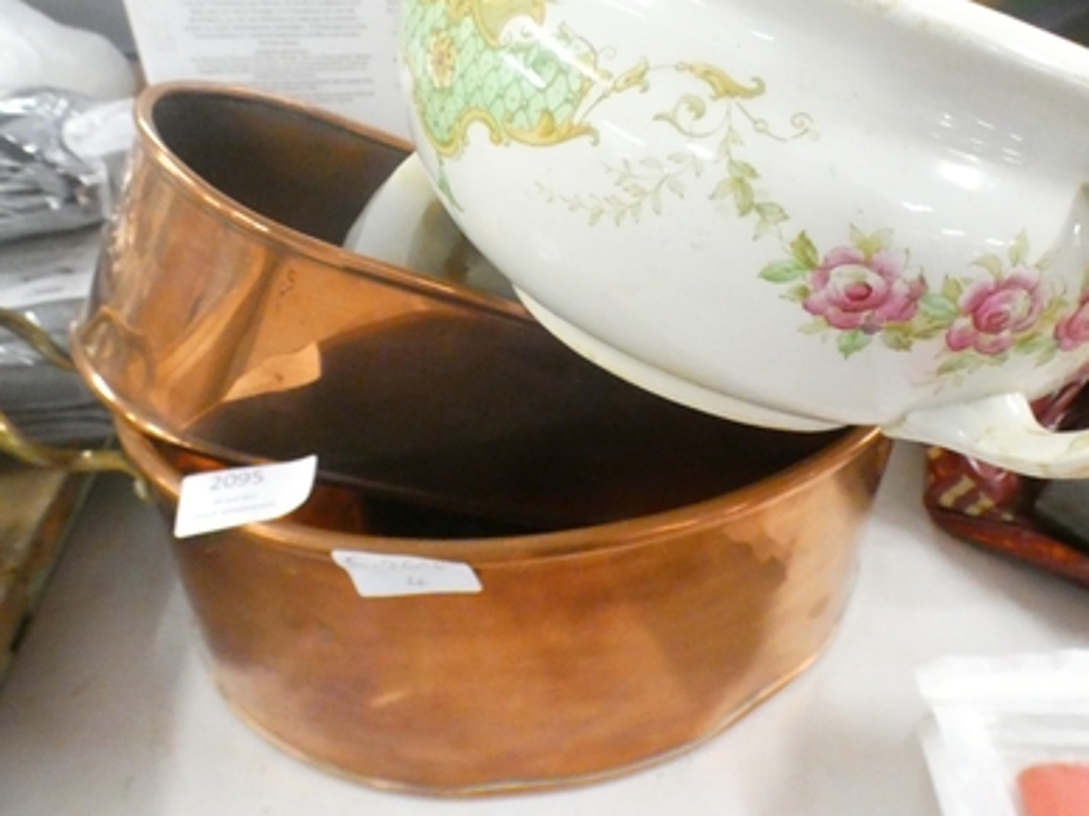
Q: How far does point column 513, row 417 lie from the point of view of this shot in cm?
A: About 46.6 centimeters
Q: Compare the depth of point column 40, row 415 and the copper pan rim at column 558, row 538; which is closer to the camera?
A: The copper pan rim at column 558, row 538
Q: In this picture, how far from the camera is the white paper label at column 403, row 575 in cm?
A: About 39.9 centimeters
Q: Of the copper pan handle at column 1, row 420 and point column 600, row 175, which is a longer way from the camera?
A: The copper pan handle at column 1, row 420
Q: Tell me the distance from the camera to point column 986, row 415. Report lengths in cm.
A: About 35.8 centimeters
Q: I'm wondering how far point column 600, row 175 is from the white paper label at column 403, row 575. Report lengths in cm.
A: About 15.0 centimeters
Q: need distance the copper pan rim at column 558, row 538 to the copper pan handle at column 1, row 420
Report lengths in cm.
A: About 22.0 centimeters
